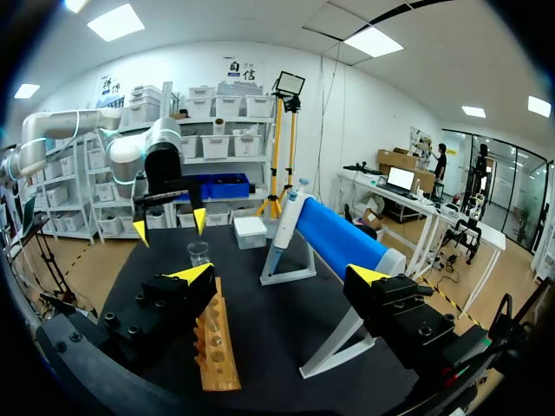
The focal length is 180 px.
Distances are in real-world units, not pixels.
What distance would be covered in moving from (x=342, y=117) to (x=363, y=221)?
1649 millimetres

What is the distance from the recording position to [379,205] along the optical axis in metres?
2.76

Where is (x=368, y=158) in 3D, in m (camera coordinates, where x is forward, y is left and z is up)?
(2.945, -1.551, 0.787)

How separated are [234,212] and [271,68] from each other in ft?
6.57

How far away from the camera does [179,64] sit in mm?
1611

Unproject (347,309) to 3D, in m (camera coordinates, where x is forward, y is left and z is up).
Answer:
(0.378, -0.165, -0.268)

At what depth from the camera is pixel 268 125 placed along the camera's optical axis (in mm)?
2103

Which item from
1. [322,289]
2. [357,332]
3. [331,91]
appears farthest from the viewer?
[331,91]

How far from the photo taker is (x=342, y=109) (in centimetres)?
252.2

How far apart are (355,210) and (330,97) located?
1819 millimetres

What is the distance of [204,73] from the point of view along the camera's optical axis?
1779 mm

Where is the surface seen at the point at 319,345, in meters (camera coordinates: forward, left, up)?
(0.287, -0.079, -0.296)

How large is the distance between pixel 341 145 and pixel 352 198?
3.080ft

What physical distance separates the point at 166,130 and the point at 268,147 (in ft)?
6.42

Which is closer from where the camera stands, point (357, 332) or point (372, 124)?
point (357, 332)

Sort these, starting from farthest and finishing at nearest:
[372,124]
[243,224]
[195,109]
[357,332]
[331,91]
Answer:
[372,124], [331,91], [195,109], [243,224], [357,332]

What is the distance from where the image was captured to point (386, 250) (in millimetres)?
173

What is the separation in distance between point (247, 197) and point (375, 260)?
1.80m

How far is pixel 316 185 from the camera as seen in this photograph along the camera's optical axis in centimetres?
276.7

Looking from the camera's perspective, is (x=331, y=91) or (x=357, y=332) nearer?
(x=357, y=332)

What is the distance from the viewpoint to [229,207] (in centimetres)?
217.1

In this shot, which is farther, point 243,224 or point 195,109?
point 195,109

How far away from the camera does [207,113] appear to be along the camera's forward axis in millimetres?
1650
